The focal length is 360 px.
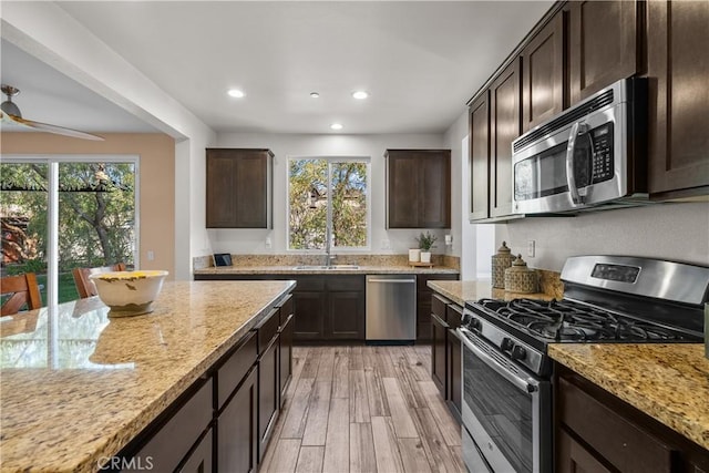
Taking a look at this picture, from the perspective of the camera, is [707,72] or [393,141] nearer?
[707,72]

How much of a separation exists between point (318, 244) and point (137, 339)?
3.61 meters

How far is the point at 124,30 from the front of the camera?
229 centimetres

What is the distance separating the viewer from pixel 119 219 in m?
4.64

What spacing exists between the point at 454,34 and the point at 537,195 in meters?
1.26

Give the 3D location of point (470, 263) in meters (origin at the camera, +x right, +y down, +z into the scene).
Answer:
(1.27, 0.29, 3.90)

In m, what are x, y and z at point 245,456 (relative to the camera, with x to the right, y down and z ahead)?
(-0.45, 0.92, 1.48)

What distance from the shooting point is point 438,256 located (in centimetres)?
463

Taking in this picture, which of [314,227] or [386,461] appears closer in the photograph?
[386,461]

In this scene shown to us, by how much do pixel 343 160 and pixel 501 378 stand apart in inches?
147

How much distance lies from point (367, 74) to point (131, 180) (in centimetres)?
348

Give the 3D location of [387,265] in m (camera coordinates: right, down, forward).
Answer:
(0.42, 0.37, 4.63)

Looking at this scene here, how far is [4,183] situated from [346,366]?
4.94 meters

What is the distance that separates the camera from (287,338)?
2.60 metres

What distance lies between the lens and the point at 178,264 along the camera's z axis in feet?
12.7

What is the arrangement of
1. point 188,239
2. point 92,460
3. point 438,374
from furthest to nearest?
point 188,239
point 438,374
point 92,460

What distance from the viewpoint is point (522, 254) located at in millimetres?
2699

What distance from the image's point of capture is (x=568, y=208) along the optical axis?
159 cm

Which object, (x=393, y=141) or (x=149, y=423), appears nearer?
(x=149, y=423)

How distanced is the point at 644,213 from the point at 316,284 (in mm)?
3038

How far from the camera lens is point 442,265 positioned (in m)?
4.54

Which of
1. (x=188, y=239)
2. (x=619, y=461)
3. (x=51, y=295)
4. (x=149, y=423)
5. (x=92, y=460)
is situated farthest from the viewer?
(x=51, y=295)

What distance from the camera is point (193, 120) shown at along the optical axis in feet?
12.9
